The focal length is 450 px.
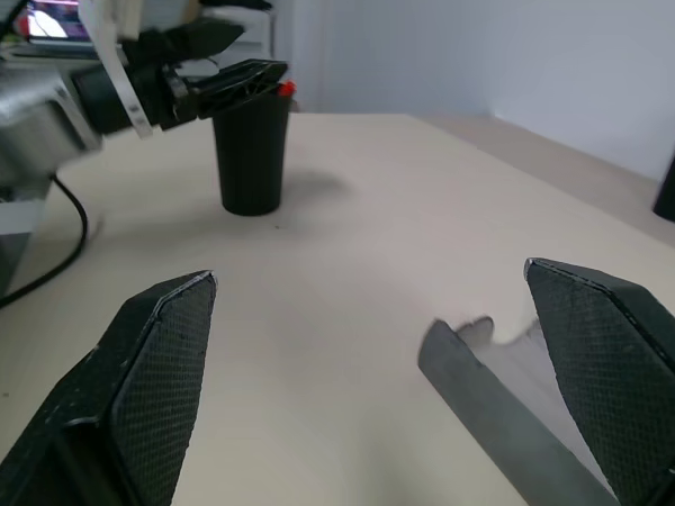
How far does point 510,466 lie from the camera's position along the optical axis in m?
0.204

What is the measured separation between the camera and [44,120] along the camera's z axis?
0.286 meters

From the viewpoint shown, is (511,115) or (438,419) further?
(511,115)

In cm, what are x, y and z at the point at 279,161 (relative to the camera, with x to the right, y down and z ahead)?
(-5.5, -8.6, 41.4)

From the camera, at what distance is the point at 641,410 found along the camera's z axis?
6.7 centimetres

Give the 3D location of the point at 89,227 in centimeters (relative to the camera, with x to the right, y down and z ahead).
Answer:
(-21.1, -2.2, 36.9)

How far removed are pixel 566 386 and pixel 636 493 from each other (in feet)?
0.071

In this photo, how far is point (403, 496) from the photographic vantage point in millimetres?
188

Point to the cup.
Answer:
(253,151)

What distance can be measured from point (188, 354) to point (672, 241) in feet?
1.651

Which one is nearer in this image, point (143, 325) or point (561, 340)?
point (143, 325)

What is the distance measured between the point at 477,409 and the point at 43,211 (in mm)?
390

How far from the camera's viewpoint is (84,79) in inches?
11.68

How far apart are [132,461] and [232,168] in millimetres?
357

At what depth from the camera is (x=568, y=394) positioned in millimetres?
86

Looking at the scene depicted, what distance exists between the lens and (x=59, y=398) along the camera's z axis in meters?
0.057

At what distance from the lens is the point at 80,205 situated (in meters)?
0.398

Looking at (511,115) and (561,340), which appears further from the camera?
(511,115)
